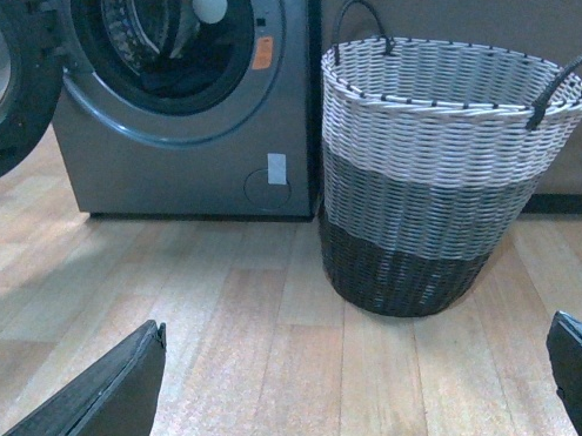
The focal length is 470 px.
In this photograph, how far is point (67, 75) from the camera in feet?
3.11

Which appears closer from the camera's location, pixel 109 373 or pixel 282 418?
pixel 109 373

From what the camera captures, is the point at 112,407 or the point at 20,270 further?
the point at 20,270

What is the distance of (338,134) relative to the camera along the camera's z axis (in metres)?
0.75

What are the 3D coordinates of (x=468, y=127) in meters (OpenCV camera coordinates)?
(0.243, -0.124, 0.633)

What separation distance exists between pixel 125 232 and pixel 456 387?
81.4 cm

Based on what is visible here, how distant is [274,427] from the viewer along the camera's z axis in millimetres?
672

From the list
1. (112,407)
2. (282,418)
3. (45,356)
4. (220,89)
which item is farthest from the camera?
(220,89)

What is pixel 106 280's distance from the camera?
0.99 meters

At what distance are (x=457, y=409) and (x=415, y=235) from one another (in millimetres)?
272

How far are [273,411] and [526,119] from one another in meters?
0.55

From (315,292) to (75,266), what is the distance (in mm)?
538

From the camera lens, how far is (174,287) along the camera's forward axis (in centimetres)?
96.7

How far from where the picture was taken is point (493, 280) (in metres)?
0.94

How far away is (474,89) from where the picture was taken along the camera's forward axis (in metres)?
0.89

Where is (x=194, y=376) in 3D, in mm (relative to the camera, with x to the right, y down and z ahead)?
(-157, 259, 764)

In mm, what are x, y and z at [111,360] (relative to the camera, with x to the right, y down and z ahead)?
(-33, 26, 87)

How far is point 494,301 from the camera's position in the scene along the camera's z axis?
89.9 centimetres

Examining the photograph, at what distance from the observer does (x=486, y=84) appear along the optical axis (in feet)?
2.88

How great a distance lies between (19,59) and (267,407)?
745 mm

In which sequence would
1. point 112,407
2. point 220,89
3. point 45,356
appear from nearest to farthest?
point 112,407
point 45,356
point 220,89

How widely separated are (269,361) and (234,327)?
0.363ft

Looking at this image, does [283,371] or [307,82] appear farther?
[307,82]
